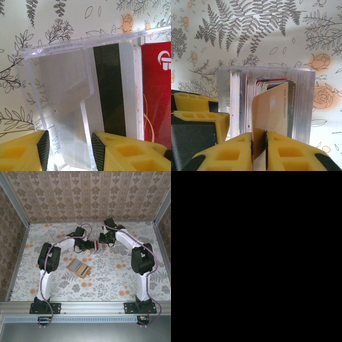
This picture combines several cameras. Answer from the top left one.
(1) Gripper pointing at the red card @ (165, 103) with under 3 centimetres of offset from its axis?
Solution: No.
